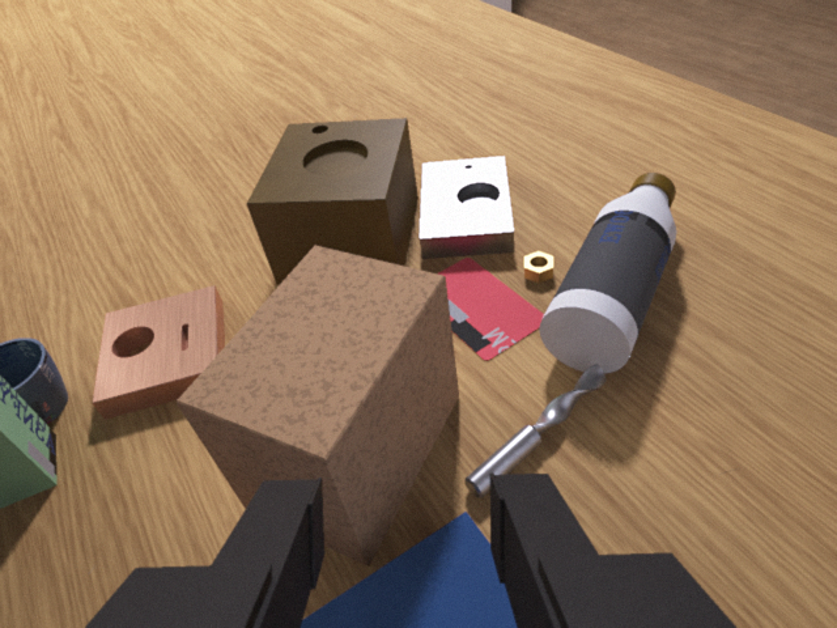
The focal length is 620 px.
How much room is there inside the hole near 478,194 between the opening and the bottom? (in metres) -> 0.01 m
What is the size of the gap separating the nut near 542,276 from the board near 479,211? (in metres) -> 0.02 m
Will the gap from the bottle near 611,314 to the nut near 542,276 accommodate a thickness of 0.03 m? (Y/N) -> N
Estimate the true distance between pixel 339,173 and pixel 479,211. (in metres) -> 0.11 m
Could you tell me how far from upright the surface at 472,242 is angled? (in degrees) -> 0 deg
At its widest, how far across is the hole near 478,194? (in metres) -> 0.03 m
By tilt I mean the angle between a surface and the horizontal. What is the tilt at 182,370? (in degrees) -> 1 deg
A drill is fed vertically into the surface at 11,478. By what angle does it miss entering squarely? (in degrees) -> 90 deg
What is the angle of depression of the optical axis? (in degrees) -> 45 deg
